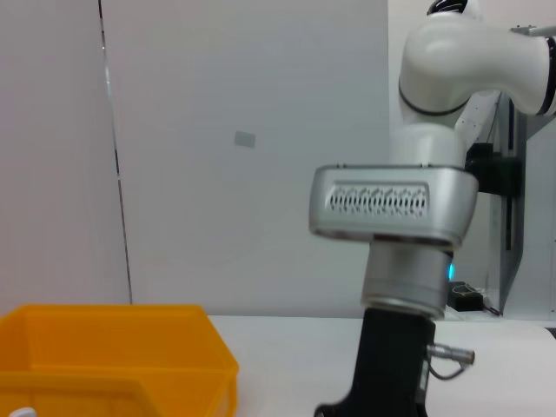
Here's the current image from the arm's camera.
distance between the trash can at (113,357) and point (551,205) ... 169.9cm
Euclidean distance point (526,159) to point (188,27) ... 143.3cm
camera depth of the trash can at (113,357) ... 50.2cm
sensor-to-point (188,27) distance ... 72.6cm
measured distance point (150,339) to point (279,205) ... 31.3cm
